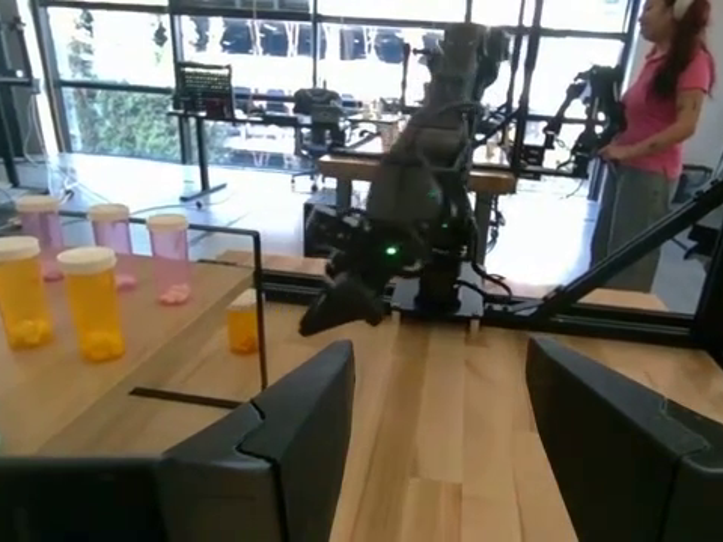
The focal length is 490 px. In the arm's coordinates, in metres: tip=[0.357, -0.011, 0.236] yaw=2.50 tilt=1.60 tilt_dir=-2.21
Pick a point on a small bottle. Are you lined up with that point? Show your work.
Small bottle: at (167, 226)
Spot straight below the gripper: below the picture
Error right in the picture ≈ -0.162 m
Error up in the picture ≈ 0.221 m
Picture right, in the arm's axes = (cos(yaw), sin(yaw)) = (cos(2.50), sin(2.50)) = (-0.801, 0.598)
Picture up, in the arm's axes = (-sin(yaw), cos(yaw)) = (-0.598, -0.801)
Move = error right * picture right + error up * picture up = -0.162 * (-0.801, 0.598) + 0.221 * (-0.598, -0.801) = (-0.002, -0.274) m
New position = tip + move = (0.357, -0.011) + (-0.002, -0.274) = (0.355, -0.285) m
Length of the move = sqrt((-0.002)^2 + (-0.274)^2) = 0.274 m
Lined up (within 0.02 m)? 0.274 >= 0.02, so no
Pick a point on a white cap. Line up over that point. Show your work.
White cap: at (6, 249)
Spot straight below the gripper: below the picture
Error right in the picture ≈ -0.219 m
Error up in the picture ≈ 0.152 m
Picture right, in the arm's axes = (cos(yaw), sin(yaw)) = (cos(2.50), sin(2.50)) = (-0.801, 0.598)
Picture up, in the arm's axes = (-sin(yaw), cos(yaw)) = (-0.598, -0.801)
Move = error right * picture right + error up * picture up = -0.219 * (-0.801, 0.598) + 0.152 * (-0.598, -0.801) = (0.085, -0.253) m
New position = tip + move = (0.357, -0.011) + (0.085, -0.253) = (0.442, -0.264) m
Length of the move = sqrt(0.085^2 + (-0.253)^2) = 0.267 m
Lined up before moving (within 0.02 m)? 0.267 >= 0.02, so no
